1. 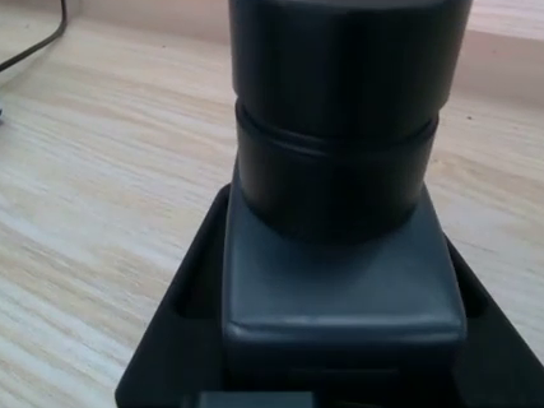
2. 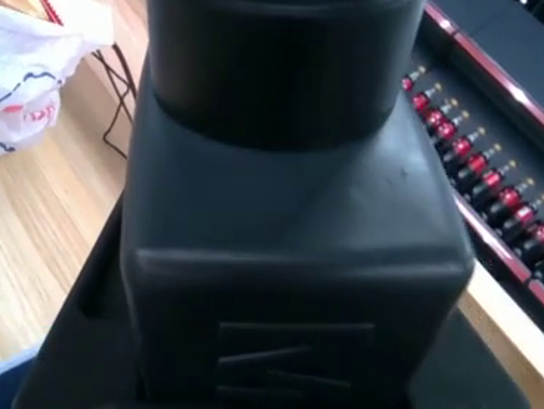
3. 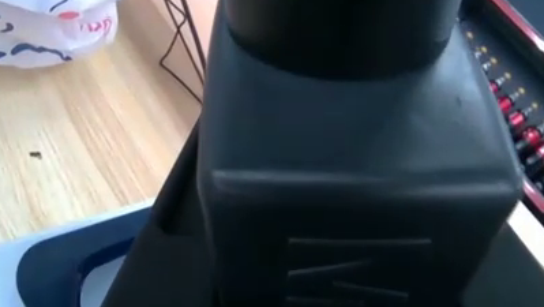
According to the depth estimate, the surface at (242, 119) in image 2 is 0.058 meters from the camera.
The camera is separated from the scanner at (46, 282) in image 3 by 0.105 meters.
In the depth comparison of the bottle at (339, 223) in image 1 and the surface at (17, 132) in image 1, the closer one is the bottle at (339, 223) in image 1.
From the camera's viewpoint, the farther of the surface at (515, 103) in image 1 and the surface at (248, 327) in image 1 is the surface at (515, 103) in image 1.
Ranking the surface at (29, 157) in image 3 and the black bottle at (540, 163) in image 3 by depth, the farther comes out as the black bottle at (540, 163) in image 3.
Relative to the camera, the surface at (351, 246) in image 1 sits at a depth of 0.071 meters.
